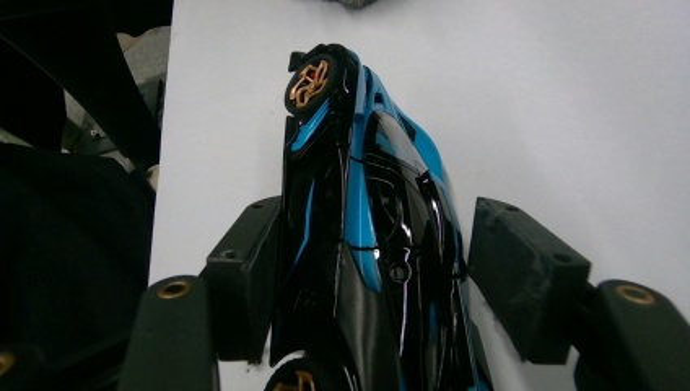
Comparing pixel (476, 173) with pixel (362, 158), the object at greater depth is pixel (476, 173).
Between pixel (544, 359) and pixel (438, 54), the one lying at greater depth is pixel (438, 54).
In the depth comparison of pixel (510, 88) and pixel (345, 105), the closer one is pixel (345, 105).
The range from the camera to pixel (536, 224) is 8.3 centimetres.
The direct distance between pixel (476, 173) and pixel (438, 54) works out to 7.9 centimetres.
